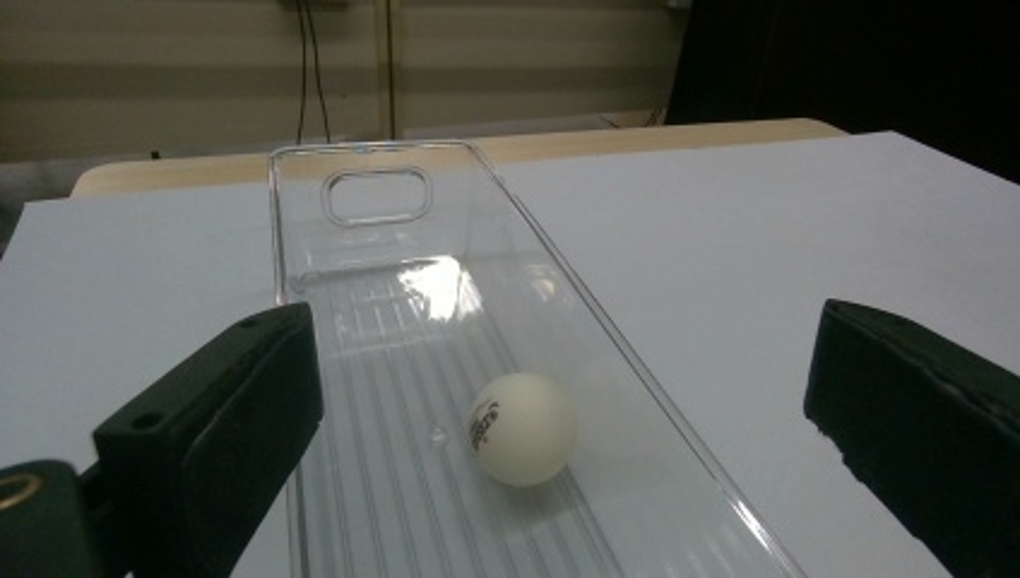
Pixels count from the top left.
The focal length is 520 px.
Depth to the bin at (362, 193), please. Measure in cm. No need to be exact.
36
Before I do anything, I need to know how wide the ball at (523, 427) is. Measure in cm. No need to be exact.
4
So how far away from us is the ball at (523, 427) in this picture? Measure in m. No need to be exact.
0.18
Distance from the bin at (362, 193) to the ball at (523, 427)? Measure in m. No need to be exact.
0.24
